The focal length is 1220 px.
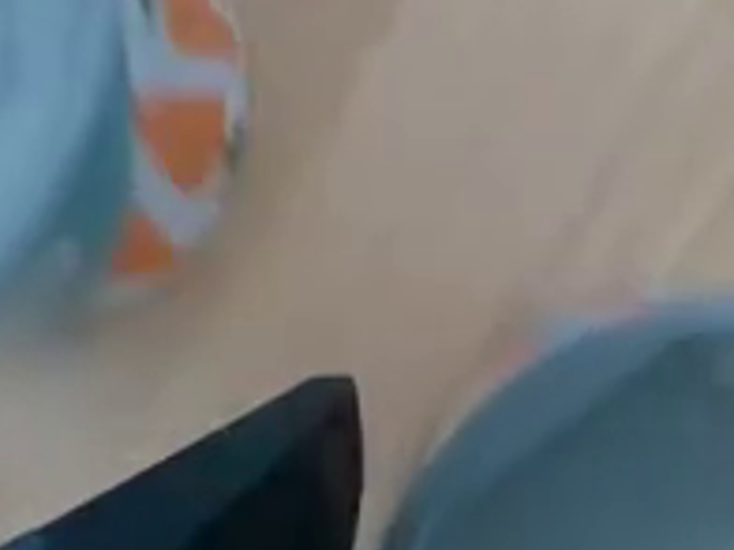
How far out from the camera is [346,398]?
102 mm

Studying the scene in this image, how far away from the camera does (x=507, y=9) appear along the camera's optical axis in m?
0.166

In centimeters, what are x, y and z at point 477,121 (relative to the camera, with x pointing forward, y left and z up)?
(16.7, -1.5, 2.1)

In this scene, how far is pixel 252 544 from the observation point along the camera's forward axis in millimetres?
85

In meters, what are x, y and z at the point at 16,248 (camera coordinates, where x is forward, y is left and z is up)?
(0.113, 0.029, 0.002)

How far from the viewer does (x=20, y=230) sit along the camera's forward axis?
0.111 meters

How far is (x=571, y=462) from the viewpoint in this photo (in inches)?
4.17

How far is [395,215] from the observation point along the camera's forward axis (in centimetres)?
16.9

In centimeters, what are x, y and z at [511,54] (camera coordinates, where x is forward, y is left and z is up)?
(16.6, -2.0, 3.0)

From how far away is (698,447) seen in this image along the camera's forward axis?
0.344 ft

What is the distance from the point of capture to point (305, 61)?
16.8cm

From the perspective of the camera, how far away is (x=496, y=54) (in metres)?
0.166
